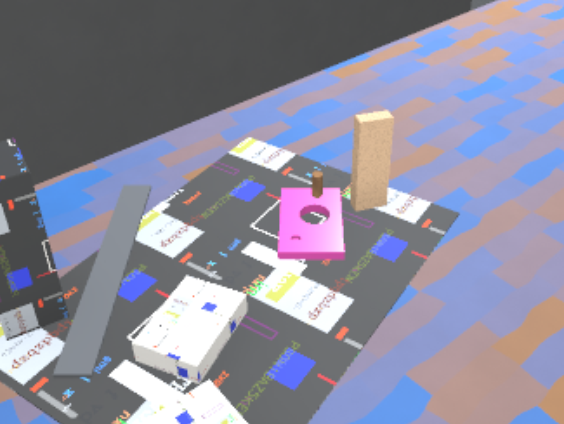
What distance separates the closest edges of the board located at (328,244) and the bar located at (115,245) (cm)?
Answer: 13.1
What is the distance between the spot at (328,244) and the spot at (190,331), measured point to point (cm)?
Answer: 15.4
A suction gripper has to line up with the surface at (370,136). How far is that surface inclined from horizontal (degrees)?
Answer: 90
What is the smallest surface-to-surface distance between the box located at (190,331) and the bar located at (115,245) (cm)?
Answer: 2.8
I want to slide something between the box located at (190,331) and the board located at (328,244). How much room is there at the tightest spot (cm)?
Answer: 6.6
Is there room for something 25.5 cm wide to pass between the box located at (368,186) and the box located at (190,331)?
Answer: no
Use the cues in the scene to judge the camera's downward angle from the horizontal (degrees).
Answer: 38
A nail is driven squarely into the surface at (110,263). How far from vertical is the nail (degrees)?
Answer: 0
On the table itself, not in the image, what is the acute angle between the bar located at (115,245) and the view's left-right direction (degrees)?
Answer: 89
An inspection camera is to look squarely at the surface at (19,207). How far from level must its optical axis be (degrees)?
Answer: 0
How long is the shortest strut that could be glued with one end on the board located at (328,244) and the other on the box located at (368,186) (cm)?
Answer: 1.0
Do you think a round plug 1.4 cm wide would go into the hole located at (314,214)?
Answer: yes
